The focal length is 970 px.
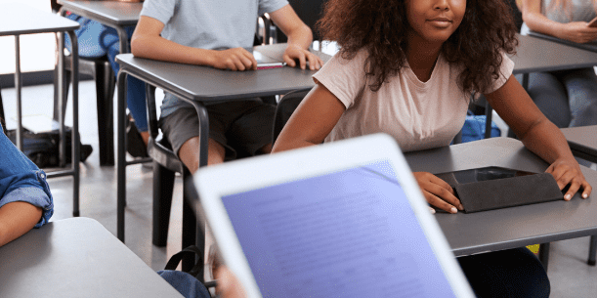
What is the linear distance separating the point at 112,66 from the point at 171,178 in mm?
846

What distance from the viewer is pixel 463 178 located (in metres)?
1.98

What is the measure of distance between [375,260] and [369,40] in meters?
1.52

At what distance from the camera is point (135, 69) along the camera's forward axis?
2.89 meters

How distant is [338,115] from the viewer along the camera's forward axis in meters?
2.17

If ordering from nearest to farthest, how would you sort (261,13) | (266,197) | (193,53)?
1. (266,197)
2. (193,53)
3. (261,13)

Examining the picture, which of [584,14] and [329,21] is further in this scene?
[584,14]

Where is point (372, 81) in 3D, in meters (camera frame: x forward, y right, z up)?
(2.19, 0.17, 0.15)

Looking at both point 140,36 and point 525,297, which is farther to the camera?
point 140,36

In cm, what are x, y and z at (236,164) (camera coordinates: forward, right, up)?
(70, -4, -1)

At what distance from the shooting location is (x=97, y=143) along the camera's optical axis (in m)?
4.38

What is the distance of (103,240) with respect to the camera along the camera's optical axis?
1.69m

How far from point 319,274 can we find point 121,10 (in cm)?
317

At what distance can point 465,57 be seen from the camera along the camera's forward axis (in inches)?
88.2

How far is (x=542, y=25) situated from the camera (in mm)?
3703

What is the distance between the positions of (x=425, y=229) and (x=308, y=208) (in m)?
0.10

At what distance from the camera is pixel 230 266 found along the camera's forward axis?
0.65m

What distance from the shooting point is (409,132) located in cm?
226

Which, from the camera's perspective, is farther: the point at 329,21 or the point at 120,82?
the point at 120,82

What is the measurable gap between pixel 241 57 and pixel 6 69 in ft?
9.09

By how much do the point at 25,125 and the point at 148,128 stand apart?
44.3 inches

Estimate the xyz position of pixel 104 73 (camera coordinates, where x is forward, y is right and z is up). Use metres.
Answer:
(3.93, -0.80, 0.31)

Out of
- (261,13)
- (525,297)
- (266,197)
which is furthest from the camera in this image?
(261,13)
